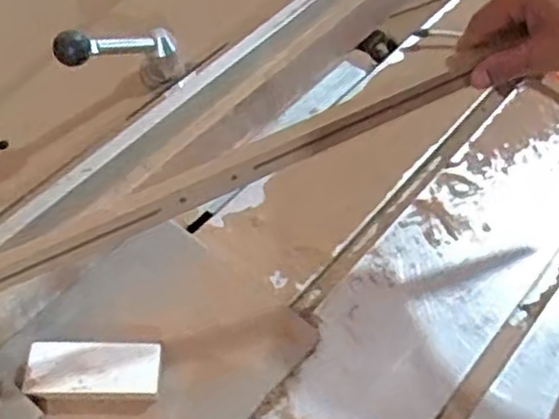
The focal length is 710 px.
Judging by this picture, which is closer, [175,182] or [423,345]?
[175,182]

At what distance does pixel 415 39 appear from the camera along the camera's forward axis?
2.583 ft

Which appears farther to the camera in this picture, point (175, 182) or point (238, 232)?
point (238, 232)

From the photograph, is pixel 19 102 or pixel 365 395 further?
pixel 19 102

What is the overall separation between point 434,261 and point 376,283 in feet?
0.196

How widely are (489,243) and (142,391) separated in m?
0.332

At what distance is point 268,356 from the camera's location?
0.580 m

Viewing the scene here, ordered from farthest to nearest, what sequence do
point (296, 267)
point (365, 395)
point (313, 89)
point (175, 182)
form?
1. point (313, 89)
2. point (296, 267)
3. point (365, 395)
4. point (175, 182)

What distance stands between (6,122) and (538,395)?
513mm

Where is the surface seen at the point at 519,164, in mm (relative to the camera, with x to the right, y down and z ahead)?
(235, -44, 697)

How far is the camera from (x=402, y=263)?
637mm

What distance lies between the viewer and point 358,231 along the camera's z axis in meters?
0.658

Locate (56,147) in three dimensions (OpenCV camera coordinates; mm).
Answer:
(-200, -56, 638)

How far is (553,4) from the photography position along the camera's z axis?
477 mm

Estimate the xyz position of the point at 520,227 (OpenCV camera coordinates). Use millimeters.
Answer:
(224, 17, 661)

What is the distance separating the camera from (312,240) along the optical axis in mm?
641

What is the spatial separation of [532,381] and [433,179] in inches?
8.38

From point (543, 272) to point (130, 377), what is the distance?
0.367m

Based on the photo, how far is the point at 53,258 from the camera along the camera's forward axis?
1.617 ft

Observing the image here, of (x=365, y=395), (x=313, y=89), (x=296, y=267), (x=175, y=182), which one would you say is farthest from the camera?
(x=313, y=89)

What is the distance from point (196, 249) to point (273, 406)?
0.515 feet

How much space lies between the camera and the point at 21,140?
0.641 m

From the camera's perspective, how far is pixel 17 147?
636 millimetres
